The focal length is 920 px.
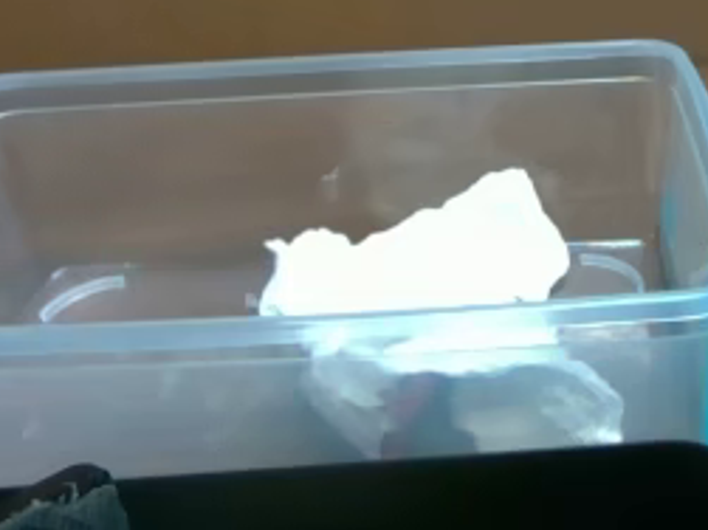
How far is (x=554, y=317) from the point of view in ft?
0.773

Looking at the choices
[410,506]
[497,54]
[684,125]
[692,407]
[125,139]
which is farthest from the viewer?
[125,139]

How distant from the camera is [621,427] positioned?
26.2 centimetres

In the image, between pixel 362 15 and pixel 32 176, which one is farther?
pixel 362 15

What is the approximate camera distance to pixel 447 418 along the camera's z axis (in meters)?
0.269

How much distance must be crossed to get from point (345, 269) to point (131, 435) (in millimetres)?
103

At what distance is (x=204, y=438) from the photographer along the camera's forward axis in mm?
286

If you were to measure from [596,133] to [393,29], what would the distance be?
9.74 inches

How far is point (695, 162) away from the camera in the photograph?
306 mm

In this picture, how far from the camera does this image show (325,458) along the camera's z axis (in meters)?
0.287

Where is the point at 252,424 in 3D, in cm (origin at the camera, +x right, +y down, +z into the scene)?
(-2.7, 4.5, 28.0)

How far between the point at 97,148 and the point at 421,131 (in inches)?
5.72

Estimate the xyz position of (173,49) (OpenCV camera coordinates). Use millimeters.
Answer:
(-117, -147, 652)

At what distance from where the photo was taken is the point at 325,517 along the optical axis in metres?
0.287

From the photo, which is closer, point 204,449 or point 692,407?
point 692,407

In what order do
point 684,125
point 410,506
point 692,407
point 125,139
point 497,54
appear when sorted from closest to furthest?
point 692,407 < point 410,506 < point 684,125 < point 497,54 < point 125,139

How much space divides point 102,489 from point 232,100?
332mm

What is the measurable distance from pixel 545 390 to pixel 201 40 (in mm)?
456

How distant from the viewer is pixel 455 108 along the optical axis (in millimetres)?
402

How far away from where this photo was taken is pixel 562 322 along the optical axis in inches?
9.25

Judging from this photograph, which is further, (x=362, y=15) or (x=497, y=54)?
(x=362, y=15)

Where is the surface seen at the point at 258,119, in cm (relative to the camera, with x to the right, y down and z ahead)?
(-4.0, -6.5, 42.3)

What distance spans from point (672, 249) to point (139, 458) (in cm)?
21.1
